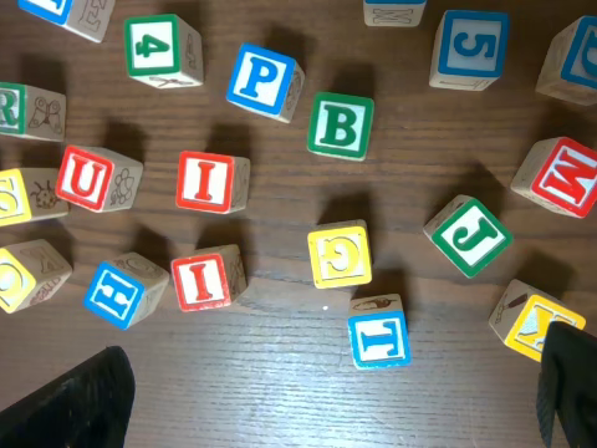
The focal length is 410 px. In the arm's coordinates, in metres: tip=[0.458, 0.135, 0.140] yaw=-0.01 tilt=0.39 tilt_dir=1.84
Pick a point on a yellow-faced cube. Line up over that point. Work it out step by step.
Yellow-faced cube: at (337, 240)
Going straight down, the gripper lands at: (350, 277)
Gap right in the image: about -0.007 m
Gap up in the image: about 0.019 m
Image right, in the arm's axes = (cos(yaw), sin(yaw)) = (cos(-0.01), sin(-0.01)) = (1.000, -0.010)
Image up, in the arm's axes = (-sin(yaw), cos(yaw)) = (0.010, 1.000)
Move = gap right * image right + gap up * image up = -0.007 * (1.000, -0.010) + 0.019 * (0.010, 1.000) = (-0.007, 0.019) m
Goal = tip + move = (0.458, 0.135) + (-0.007, 0.019) = (0.451, 0.154) m
Length of the move = sqrt((-0.007)^2 + 0.019^2) = 0.02025 m
Lined up already (within 0.02 m)? 0.02025 >= 0.02, so no
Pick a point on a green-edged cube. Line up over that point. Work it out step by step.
Green-edged cube: at (341, 126)
Going straight down, the gripper lands at: (350, 277)
Gap right in the image: about -0.005 m
Gap up in the image: about 0.076 m
Image right, in the arm's axes = (cos(yaw), sin(yaw)) = (cos(-0.01), sin(-0.01)) = (1.000, -0.010)
Image up, in the arm's axes = (-sin(yaw), cos(yaw)) = (0.010, 1.000)
Move = gap right * image right + gap up * image up = -0.005 * (1.000, -0.010) + 0.076 * (0.010, 1.000) = (-0.004, 0.076) m
Goal = tip + move = (0.458, 0.135) + (-0.004, 0.076) = (0.454, 0.211) m
Length of the move = sqrt((-0.004)^2 + 0.076^2) = 0.076 m
Lined up already (within 0.02 m)? 0.076 >= 0.02, so no
